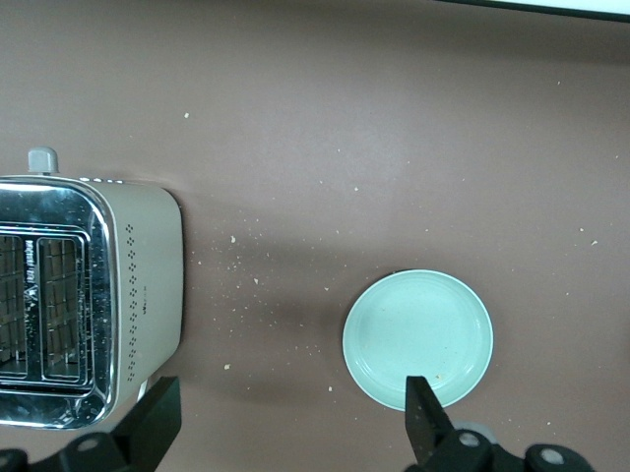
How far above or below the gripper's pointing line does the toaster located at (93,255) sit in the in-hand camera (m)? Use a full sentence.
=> In the end effector's frame, the toaster's up/down displacement from the approach line is 0.032 meters up.
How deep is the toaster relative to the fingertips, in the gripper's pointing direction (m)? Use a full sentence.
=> Only counting the approach direction, the toaster is forward of the fingertip plane by 0.185 meters.
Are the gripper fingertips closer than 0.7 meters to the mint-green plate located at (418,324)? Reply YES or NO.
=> YES
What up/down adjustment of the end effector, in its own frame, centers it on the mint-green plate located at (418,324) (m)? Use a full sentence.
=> The TCP, moving up or down in gripper coordinates to center on the mint-green plate located at (418,324), needs to go 0.083 meters down.
